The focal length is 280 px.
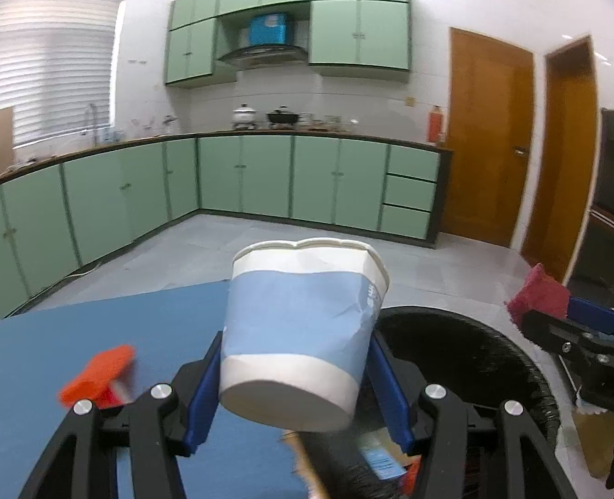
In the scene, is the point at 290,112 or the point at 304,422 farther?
the point at 290,112

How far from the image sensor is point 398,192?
2.01 meters

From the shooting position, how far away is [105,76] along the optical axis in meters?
1.63

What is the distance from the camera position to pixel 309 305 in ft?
0.33

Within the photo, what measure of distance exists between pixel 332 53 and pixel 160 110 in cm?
179.7

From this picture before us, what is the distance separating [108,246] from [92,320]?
162.5 centimetres

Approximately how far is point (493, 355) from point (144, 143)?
2.28 m

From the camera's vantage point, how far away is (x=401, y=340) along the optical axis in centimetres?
40.9

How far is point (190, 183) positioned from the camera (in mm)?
2415

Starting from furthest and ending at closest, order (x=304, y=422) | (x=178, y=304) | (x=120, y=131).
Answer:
(x=120, y=131) → (x=178, y=304) → (x=304, y=422)

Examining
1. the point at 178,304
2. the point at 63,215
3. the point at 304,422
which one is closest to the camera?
the point at 304,422

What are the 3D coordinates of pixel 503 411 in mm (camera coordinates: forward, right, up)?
(56, 57, -45)

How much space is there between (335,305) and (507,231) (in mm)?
2994

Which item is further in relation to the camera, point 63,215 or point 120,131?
point 120,131

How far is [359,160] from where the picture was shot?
2.02m

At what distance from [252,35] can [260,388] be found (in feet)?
9.49

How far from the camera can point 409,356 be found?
415mm

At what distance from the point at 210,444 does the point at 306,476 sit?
97mm

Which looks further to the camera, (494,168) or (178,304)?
(494,168)

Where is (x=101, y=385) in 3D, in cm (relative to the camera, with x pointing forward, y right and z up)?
(19.2, -19.6, -12.6)

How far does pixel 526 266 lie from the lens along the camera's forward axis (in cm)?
194.3

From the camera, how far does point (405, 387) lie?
2.93 inches

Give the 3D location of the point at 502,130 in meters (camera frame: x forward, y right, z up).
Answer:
(2.005, 1.821, 1.144)
